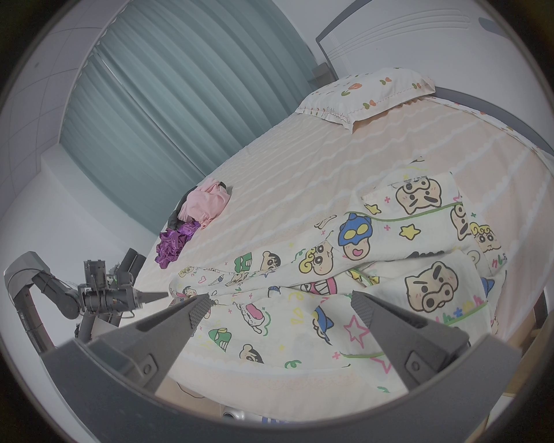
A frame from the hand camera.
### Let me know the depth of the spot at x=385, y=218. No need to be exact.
6 inches

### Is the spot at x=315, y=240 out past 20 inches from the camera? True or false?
false

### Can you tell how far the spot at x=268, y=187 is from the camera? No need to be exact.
17 inches

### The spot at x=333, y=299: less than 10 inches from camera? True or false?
true

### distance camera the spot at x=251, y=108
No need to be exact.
48 inches

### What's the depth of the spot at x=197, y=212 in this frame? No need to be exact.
20 inches

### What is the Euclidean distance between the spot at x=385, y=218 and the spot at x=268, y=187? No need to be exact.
13 inches

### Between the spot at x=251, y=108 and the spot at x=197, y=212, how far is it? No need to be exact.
50 inches

